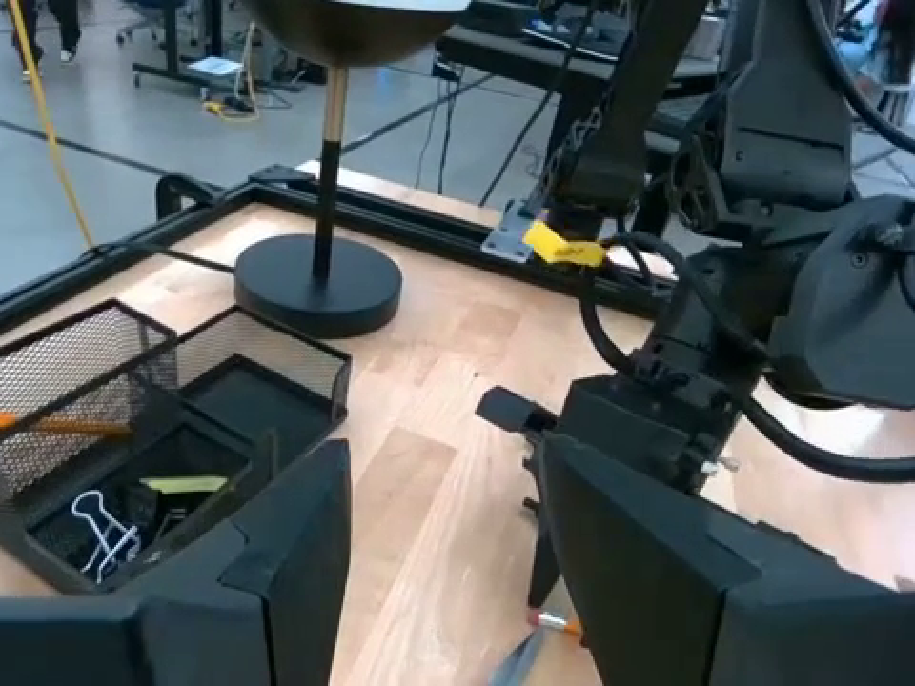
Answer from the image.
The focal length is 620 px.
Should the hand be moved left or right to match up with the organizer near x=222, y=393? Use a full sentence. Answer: The side of the gripper that the organizer near x=222, y=393 is on is the left.
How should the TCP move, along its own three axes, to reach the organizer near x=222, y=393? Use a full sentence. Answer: In the gripper frame, the offset from the fingertips to the organizer near x=222, y=393 is 129 millimetres to the left, 126 millimetres down and 310 millimetres forward.
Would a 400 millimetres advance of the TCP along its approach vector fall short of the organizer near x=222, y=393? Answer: no
